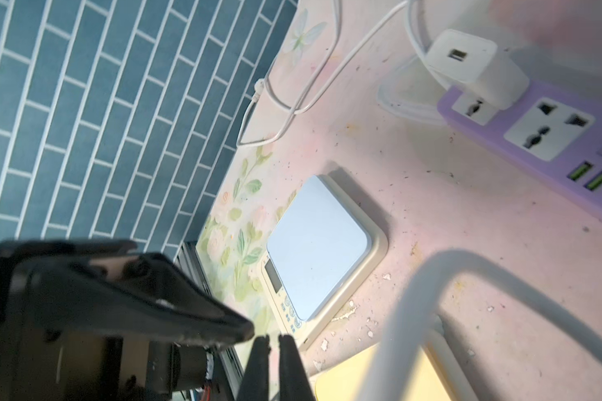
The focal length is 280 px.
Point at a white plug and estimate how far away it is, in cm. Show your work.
Pixel: (464, 56)
Edge pixels: (436, 39), (522, 93)
Apparent size = √((522 - 436)² + (93 - 39)²) = 102 px
Actual size ≈ 7.2 cm
Depth = focal length · actual size / apparent size = 280 · 7.2 / 102 = 19.8 cm
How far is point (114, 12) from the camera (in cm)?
48.5
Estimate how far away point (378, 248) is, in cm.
27.7
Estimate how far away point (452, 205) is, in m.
0.252
